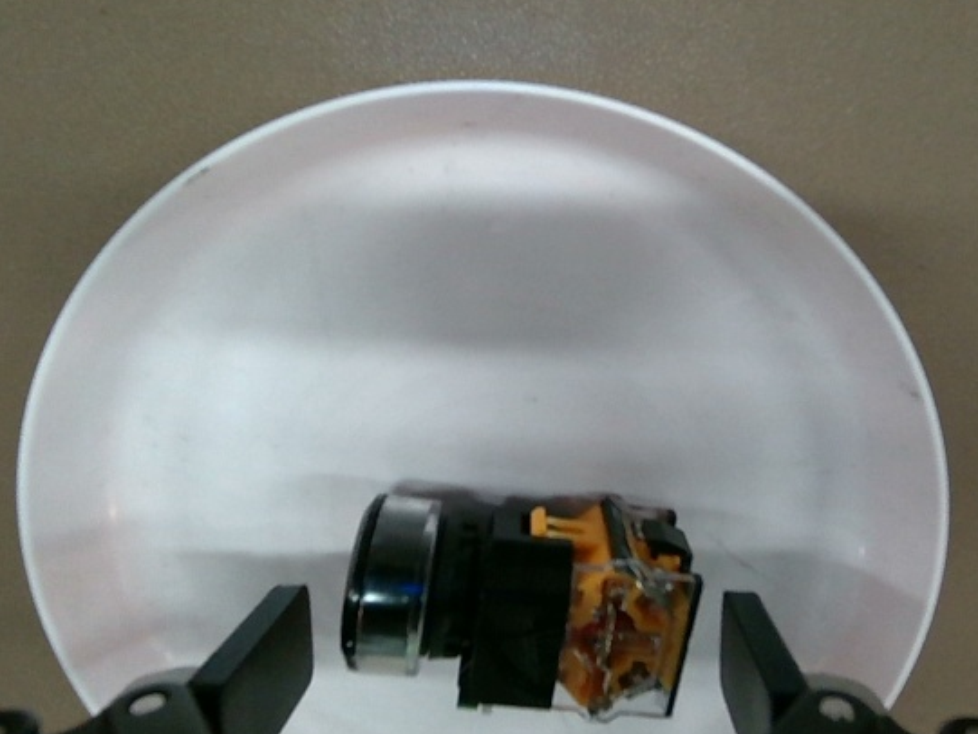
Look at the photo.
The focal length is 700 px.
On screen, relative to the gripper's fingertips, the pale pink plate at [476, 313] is higher.
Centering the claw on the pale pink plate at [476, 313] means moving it 0.008 m left and 0.070 m up.
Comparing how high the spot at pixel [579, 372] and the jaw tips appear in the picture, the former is higher.
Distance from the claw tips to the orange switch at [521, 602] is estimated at 0.033 m.
